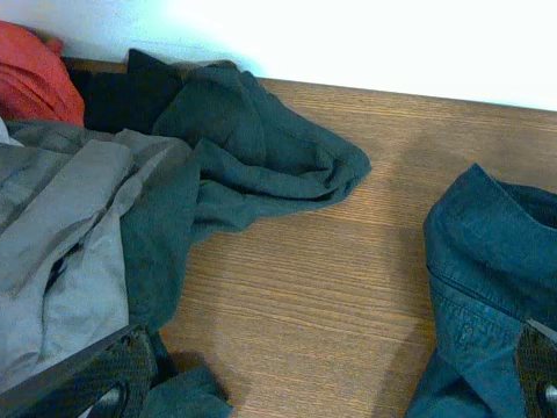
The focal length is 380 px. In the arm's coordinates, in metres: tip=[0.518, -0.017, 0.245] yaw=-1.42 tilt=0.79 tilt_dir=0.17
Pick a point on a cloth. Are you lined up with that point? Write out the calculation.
Cloth: pixel (26, 83)
Where the gripper would land if it went straight down: (340, 341)
Gap right in the picture ≈ -0.307 m
Gap up in the picture ≈ 0.236 m
Picture right, in the arm's axes = (cos(yaw), sin(yaw)) = (cos(-1.42), sin(-1.42)) = (0.150, -0.989)
Picture up, in the arm's axes = (-sin(yaw), cos(yaw)) = (0.989, 0.150)
Move = gap right × picture right + gap up × picture up = -0.307 × (0.150, -0.989) + 0.236 × (0.989, 0.150) = (0.187, 0.339) m
Goal = tip + move = (0.518, -0.017) + (0.187, 0.339) = (0.705, 0.322) m
Distance to move = √(0.187² + 0.339²) = 0.387 m
Lined up (within 0.02 m)? 0.387 ≥ 0.02, so no
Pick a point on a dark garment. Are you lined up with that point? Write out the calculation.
Dark garment: pixel (129, 98)
Where the gripper would land if it went straight down: (340, 341)
Gap right in the picture ≈ -0.214 m
Gap up in the picture ≈ 0.231 m
Picture right, in the arm's axes = (cos(yaw), sin(yaw)) = (cos(-1.42), sin(-1.42)) = (0.150, -0.989)
Picture up, in the arm's axes = (-sin(yaw), cos(yaw)) = (0.989, 0.150)
Move = gap right × picture right + gap up × picture up = -0.214 × (0.150, -0.989) + 0.231 × (0.989, 0.150) = (0.196, 0.246) m
Goal = tip + move = (0.518, -0.017) + (0.196, 0.246) = (0.714, 0.229) m
Distance to move = √(0.196² + 0.246²) = 0.315 m
Lined up (within 0.02 m)? 0.315 ≥ 0.02, so no
